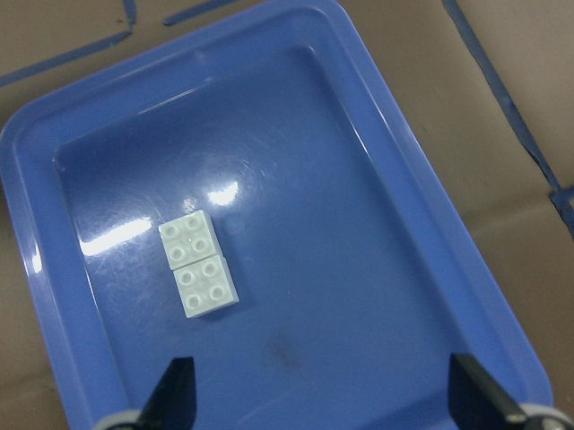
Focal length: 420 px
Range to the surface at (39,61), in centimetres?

34.4 cm

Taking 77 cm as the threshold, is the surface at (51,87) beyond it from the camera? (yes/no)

no

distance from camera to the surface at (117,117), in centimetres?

32.0 cm

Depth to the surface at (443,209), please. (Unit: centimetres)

25.2 cm

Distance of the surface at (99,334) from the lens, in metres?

0.282 m

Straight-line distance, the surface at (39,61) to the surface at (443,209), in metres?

0.337 m

